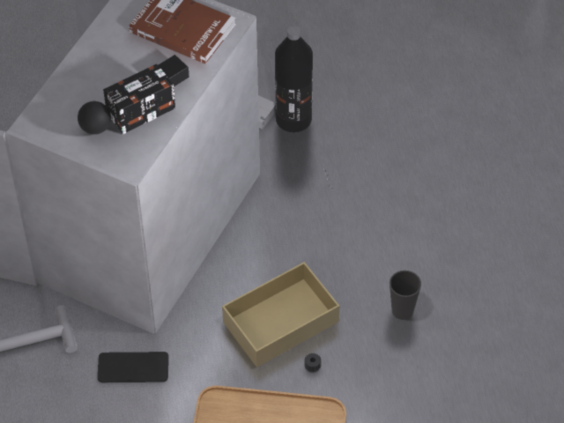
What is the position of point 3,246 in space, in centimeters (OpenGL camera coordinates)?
(-61.0, -7.6, -368.4)

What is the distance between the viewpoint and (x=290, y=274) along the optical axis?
147.13 inches

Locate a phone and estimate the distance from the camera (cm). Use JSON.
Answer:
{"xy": [133, 367], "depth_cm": 364.6}

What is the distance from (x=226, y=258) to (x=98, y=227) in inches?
17.42

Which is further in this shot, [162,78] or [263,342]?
[263,342]

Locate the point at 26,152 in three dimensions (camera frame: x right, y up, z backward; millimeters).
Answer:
(-512, 118, -3379)

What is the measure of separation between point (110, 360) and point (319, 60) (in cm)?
99.2

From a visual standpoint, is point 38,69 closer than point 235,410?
No

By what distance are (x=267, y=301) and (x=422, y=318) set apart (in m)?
0.346

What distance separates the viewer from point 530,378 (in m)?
3.633

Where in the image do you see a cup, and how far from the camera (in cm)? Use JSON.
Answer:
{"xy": [404, 293], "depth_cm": 372.8}

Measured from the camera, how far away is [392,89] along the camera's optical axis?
4.125m

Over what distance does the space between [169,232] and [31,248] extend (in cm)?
34.0

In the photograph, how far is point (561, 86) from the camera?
4127mm

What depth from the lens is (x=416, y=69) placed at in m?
4.163

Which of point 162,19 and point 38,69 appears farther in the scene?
point 38,69

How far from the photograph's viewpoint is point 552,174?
3966 millimetres

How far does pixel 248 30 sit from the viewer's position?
3.529m

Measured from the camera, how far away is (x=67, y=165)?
10.956ft
